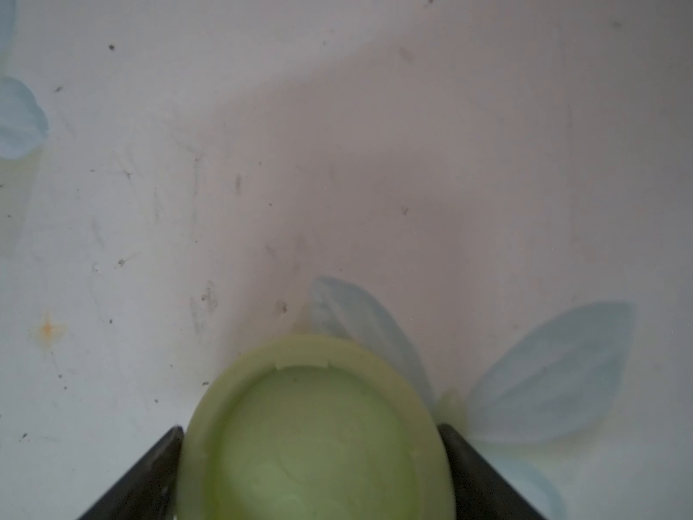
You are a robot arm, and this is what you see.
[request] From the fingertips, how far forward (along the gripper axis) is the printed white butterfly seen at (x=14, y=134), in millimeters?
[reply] 72 millimeters
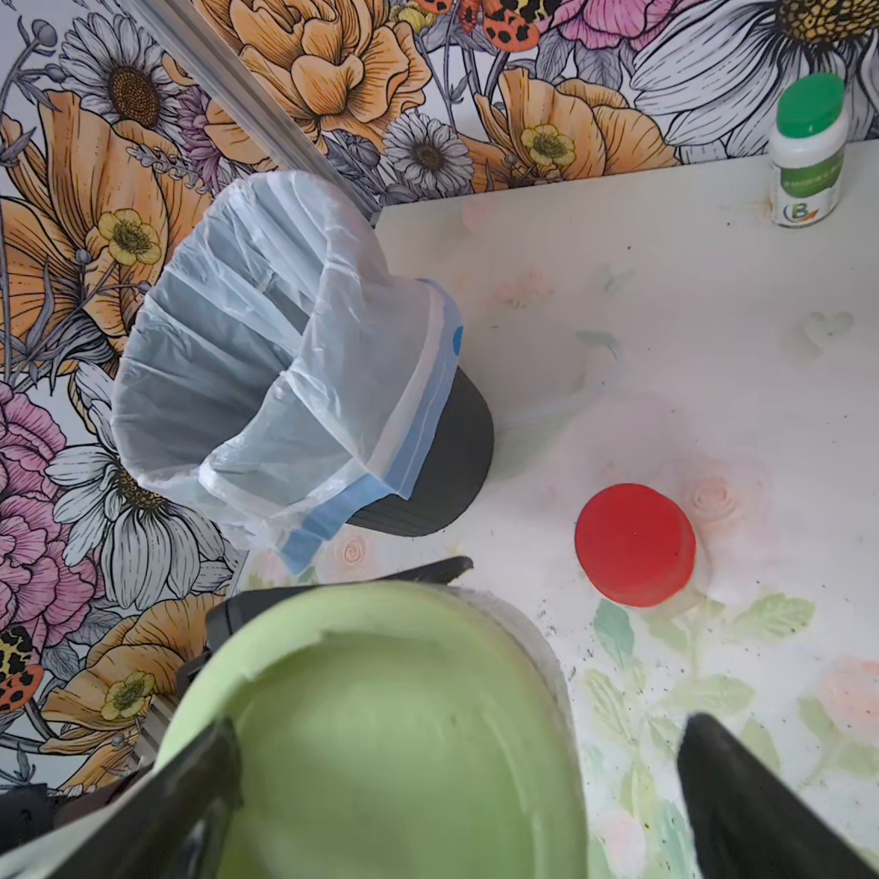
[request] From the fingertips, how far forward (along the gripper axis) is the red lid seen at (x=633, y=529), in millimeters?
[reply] 194 millimeters
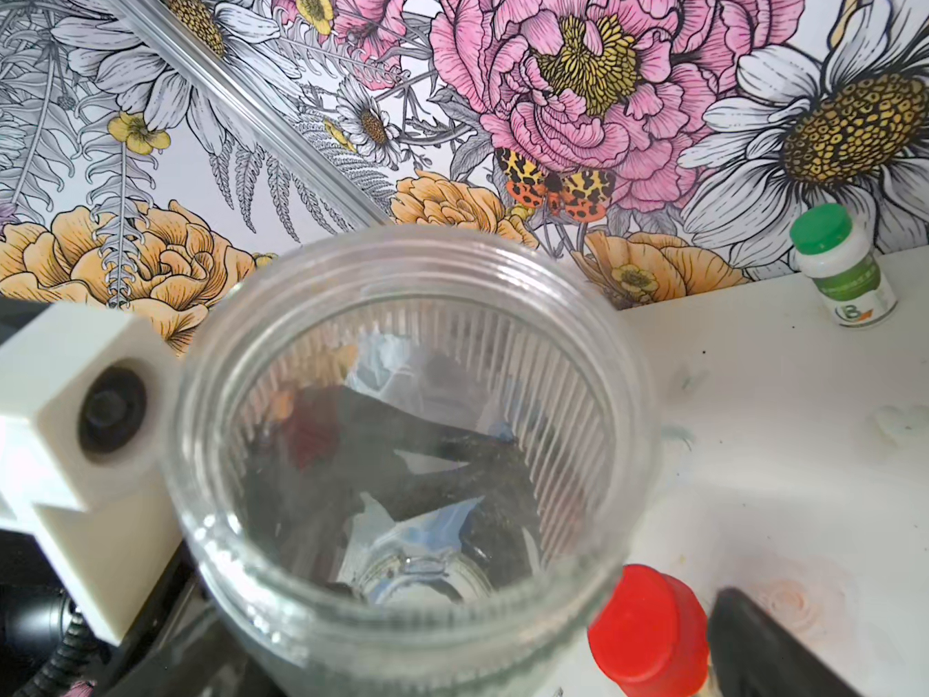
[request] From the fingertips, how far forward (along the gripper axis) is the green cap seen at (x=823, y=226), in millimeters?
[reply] 312 millimeters
